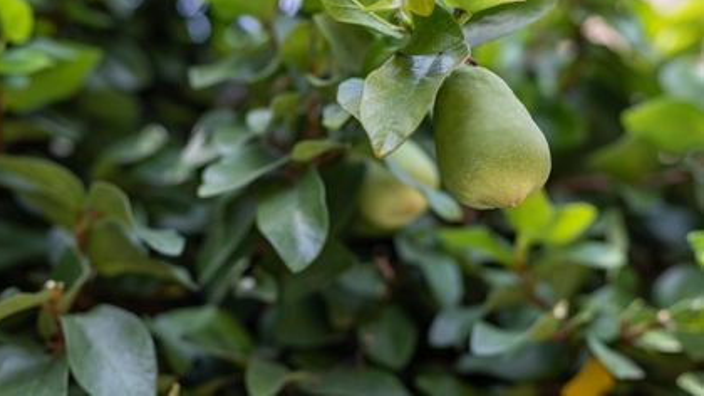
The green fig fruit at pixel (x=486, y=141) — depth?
54.9 cm
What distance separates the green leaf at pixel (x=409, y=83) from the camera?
56.2 cm
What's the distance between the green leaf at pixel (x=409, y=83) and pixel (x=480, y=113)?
3.1 cm
